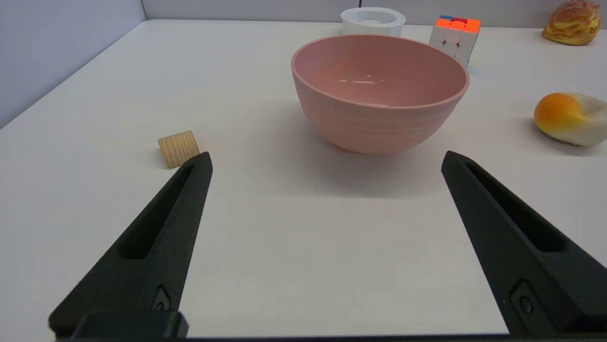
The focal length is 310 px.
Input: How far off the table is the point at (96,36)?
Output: roughly 0.8 inches
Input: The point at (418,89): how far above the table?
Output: roughly 1.5 inches
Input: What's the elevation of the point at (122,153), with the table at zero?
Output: roughly 0.0 inches
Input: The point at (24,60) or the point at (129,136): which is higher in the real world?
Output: the point at (24,60)
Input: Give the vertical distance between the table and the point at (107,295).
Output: roughly 4.6 inches
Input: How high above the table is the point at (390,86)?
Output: roughly 1.2 inches
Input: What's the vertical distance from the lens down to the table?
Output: roughly 7.0 inches
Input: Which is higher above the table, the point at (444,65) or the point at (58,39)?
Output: the point at (444,65)
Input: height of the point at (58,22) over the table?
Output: roughly 2.2 inches
